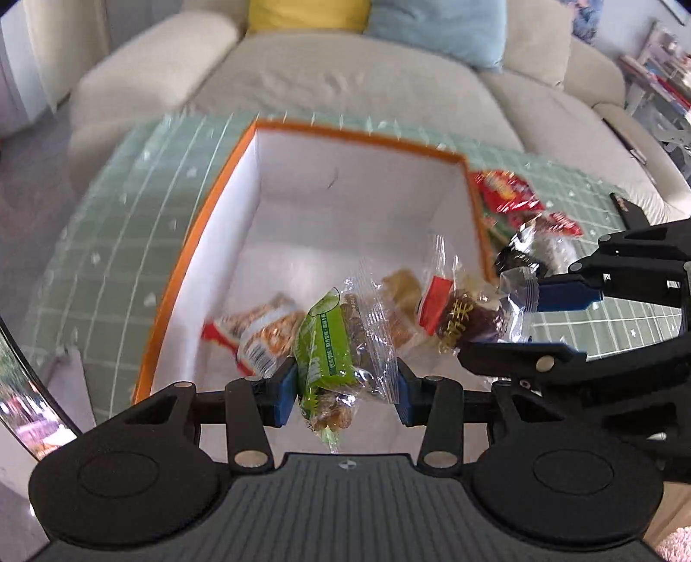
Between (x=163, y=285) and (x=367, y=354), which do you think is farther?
(x=163, y=285)

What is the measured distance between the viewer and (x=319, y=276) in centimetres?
32.7

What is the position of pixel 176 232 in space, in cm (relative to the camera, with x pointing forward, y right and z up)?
(33.0, -19.6, 6.4)

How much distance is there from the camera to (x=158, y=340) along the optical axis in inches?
6.54

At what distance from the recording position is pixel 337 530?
0.04 meters

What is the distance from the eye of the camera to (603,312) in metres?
0.36

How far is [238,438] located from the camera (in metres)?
0.07

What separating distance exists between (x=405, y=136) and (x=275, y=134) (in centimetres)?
27.9

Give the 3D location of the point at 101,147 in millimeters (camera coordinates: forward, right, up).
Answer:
(467, -501, 287)

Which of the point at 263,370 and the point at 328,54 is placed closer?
the point at 263,370

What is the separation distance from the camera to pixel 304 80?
0.54m

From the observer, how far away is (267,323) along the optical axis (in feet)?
0.77

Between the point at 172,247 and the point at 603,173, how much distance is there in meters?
0.95

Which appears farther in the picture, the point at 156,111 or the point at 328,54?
the point at 328,54

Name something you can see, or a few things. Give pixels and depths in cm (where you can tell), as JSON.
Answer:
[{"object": "dark red date", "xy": [471, 320], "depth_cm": 14.2}, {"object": "green-labelled clear snack packet", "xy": [328, 346]}, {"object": "red bag", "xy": [505, 190], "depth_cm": 41.2}, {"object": "beige sofa", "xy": [346, 82], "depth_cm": 55.7}]

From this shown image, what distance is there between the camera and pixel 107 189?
35.4 centimetres

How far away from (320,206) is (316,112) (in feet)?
0.83

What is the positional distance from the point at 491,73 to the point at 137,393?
43.14 inches
